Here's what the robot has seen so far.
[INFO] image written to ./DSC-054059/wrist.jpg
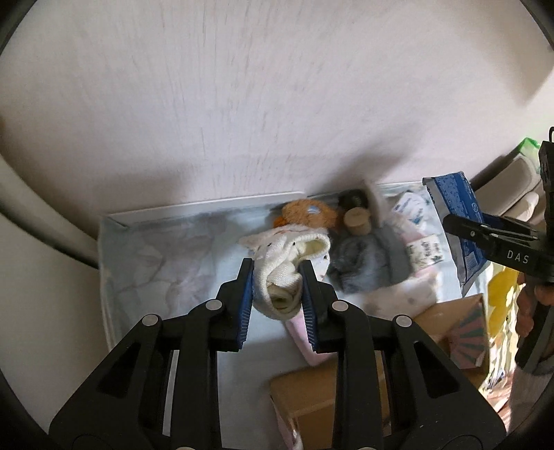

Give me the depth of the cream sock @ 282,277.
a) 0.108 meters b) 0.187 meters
a

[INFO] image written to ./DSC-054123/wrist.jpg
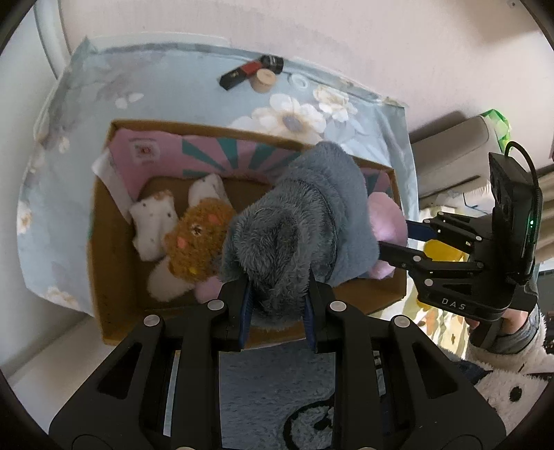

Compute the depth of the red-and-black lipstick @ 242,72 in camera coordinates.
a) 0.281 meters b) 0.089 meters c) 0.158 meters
a

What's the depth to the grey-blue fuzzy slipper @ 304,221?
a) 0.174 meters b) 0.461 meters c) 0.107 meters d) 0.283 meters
c

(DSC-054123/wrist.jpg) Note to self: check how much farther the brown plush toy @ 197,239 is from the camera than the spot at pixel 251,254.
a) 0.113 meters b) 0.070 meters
b

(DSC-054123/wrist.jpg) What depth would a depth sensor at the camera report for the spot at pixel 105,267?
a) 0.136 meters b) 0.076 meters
a

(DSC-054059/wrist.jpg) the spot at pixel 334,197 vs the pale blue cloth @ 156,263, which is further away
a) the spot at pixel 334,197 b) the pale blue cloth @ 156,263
a

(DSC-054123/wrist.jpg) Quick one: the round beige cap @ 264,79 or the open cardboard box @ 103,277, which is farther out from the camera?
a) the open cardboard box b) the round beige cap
b

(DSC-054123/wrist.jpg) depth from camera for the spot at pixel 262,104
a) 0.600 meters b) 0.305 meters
b

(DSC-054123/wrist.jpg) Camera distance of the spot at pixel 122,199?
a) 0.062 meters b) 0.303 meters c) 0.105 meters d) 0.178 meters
d

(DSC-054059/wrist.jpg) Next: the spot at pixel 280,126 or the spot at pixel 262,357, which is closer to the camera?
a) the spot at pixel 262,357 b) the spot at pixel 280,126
b

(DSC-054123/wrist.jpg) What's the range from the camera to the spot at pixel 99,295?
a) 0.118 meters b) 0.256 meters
a

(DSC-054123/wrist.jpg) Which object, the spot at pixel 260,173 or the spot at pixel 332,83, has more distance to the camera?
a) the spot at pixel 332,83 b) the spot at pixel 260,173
a

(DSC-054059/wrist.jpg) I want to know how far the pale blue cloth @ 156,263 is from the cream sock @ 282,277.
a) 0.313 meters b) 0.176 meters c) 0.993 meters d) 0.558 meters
b

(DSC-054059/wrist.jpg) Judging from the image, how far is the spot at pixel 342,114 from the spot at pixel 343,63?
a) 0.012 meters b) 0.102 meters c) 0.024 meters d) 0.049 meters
d

